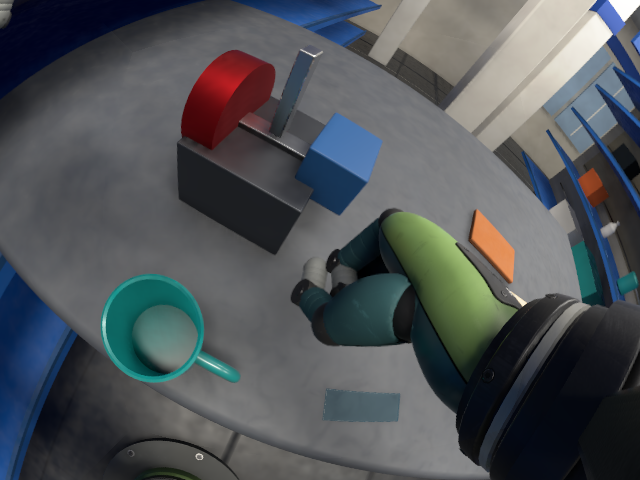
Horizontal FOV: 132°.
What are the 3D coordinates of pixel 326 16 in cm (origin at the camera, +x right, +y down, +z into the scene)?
(3.4, -116.9, 112.2)

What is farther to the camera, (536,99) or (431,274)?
(536,99)

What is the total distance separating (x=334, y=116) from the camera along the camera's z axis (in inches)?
9.64

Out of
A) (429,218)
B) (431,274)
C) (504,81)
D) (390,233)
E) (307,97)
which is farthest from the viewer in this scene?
(504,81)

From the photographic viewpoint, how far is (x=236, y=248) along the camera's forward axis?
0.287 metres

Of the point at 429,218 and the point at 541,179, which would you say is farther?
the point at 541,179

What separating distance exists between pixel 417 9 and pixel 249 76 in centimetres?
328.5

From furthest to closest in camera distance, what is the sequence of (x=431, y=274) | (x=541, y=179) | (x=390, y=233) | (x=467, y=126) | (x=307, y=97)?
(x=541, y=179) → (x=467, y=126) → (x=307, y=97) → (x=390, y=233) → (x=431, y=274)

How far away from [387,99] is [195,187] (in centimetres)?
53.4

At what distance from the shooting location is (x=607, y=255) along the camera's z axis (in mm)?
1295

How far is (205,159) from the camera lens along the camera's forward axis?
0.217 metres

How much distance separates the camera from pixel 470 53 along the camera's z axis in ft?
10.719

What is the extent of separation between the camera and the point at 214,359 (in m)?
0.172

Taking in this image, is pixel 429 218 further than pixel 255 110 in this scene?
Yes

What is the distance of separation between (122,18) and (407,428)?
1297 mm

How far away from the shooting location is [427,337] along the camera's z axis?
0.255 feet

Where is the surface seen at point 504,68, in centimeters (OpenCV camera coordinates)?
(114.2, -106.2, 121.7)

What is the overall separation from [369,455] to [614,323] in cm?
29.1

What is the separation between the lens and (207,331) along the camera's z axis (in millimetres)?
237

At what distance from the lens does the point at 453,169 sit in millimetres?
564

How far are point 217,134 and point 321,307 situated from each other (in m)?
0.171

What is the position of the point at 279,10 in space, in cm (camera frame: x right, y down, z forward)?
(-18.4, -104.5, 95.1)

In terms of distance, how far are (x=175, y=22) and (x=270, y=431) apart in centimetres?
81.1
